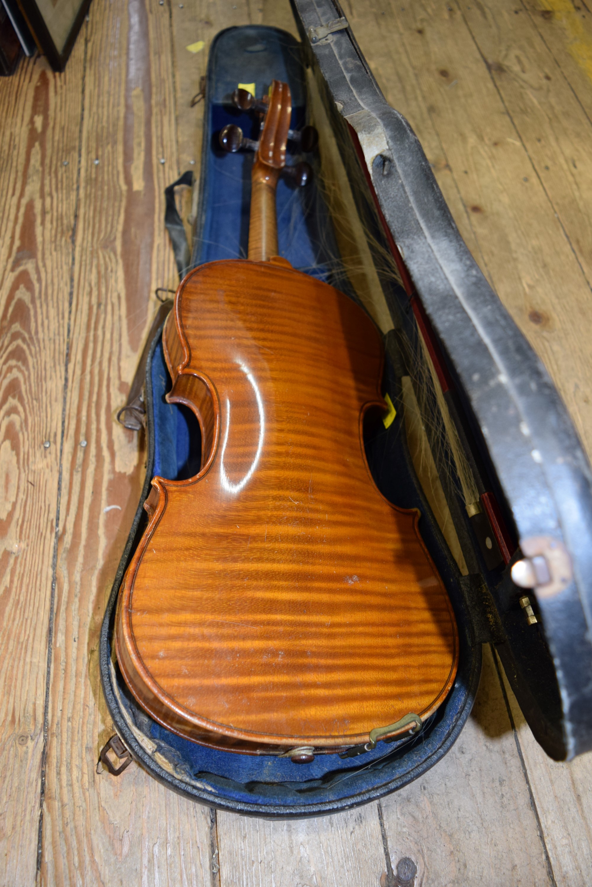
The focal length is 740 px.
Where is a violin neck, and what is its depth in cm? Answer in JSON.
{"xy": [263, 213], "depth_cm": 68.5}
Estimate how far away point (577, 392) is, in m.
0.72
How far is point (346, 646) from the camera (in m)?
0.47
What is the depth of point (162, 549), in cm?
47.0
